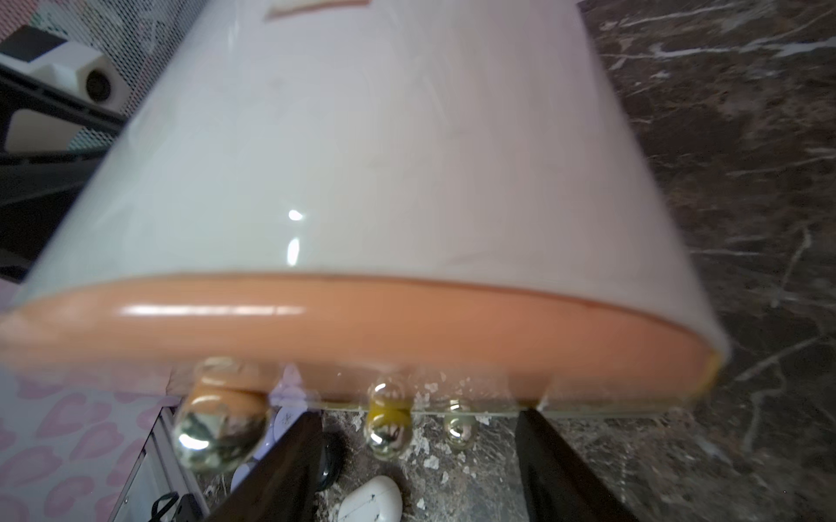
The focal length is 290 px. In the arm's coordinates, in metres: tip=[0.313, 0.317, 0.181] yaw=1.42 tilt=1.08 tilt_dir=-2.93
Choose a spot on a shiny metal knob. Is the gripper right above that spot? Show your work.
Shiny metal knob: pixel (457, 437)
Going straight down, the gripper lands at: (416, 428)
Offset right in the image ≈ -0.066 m (as if seen from straight overhead; perspective puts the point's pixel right of the landing spot)
Offset up in the image ≈ -0.001 m
Image right, in the arm's axes = (cos(yaw), sin(yaw)) = (cos(1.42), sin(1.42)) = (0.150, 0.989)
Image up, in the arm's axes = (-sin(yaw), cos(yaw)) = (-0.989, 0.150)
Move = offset right × image right + offset up × image up = -0.066 × (0.150, 0.989) + (-0.001) × (-0.989, 0.150) = (-0.009, -0.065) m
Goal = tip + move = (0.313, 0.317) + (-0.009, -0.065) = (0.304, 0.252) m
Length of the move = √((-0.009)² + (-0.065)²) = 0.066 m
Lined up (within 0.02 m)? 0.066 ≥ 0.02, so no
